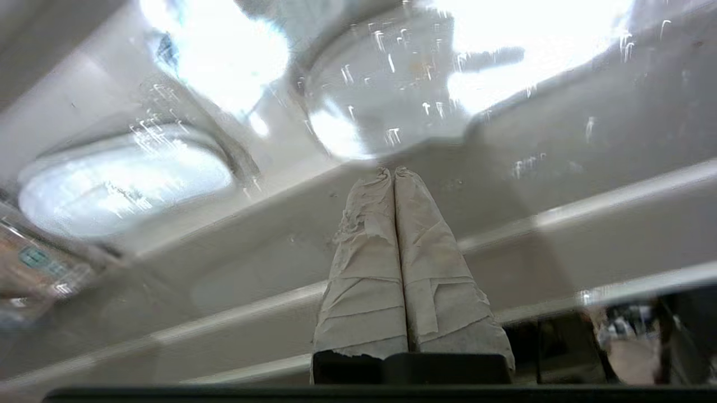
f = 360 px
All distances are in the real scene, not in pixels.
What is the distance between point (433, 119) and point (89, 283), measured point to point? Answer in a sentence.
The real-world distance between point (433, 119) and point (89, 283) is approximately 57.6 cm.
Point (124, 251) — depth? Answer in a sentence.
Point (124, 251) sits 53.6 cm from the camera.
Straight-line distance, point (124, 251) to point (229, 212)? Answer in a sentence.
The straight-line distance between point (124, 251) and point (229, 212) is 21.8 cm.
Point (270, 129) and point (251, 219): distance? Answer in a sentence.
The vector from point (270, 129) to point (251, 219) has a length of 14.3 cm.
